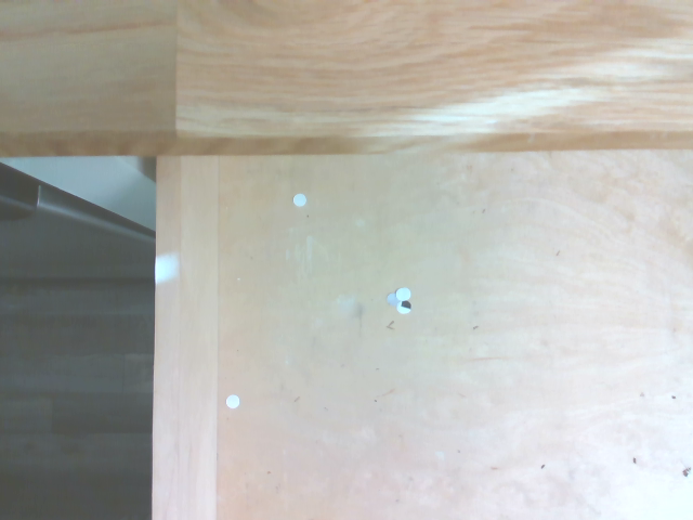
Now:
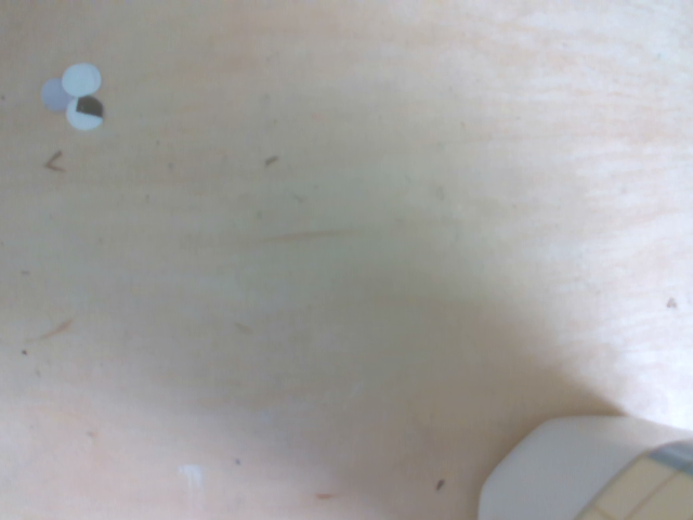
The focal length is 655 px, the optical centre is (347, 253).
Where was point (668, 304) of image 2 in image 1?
[641, 395]
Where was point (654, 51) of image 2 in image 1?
[635, 289]
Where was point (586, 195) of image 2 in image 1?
[606, 347]
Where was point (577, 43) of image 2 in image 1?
[602, 285]
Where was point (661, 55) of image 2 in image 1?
[637, 291]
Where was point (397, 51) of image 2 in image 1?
[528, 286]
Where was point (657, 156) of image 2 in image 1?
[636, 332]
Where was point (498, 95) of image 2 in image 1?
[569, 305]
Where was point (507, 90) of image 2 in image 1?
[573, 303]
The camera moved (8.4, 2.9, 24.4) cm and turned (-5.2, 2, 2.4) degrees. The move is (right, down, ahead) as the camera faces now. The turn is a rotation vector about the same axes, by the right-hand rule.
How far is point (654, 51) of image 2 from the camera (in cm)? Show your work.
In image 1: (635, 289)
Lens distortion: small
Corrected for the turn = (635, 289) rotated by (5.2, -2, -2.4) degrees = (608, 218)
Parallax in y = 218 - 51 = 167 px
Pixels from centre = 218 - 253 = -35 px
Depth = (focal length × move down - pixels from centre × move ahead) / parallax = (655 × 2.9 - (-35) × 24.4) / 167 = (1899.5 - (-854)) / 167 = 2753.5 / 167 = 16.5 cm
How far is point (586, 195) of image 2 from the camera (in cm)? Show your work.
In image 1: (606, 347)
Lens distortion: small
Corrected for the turn = (606, 347) rotated by (5.2, -2, -2.4) degrees = (580, 276)
Parallax in y = 276 - 195 = 81 px
Pixels from centre = 276 - 253 = 23 px
Depth = (focal length × move down - pixels from centre × move ahead) / parallax = (655 × 2.9 - 23 × 24.4) / 81 = (1899.5 - 561.2) / 81 = 1338.3 / 81 = 16.5 cm
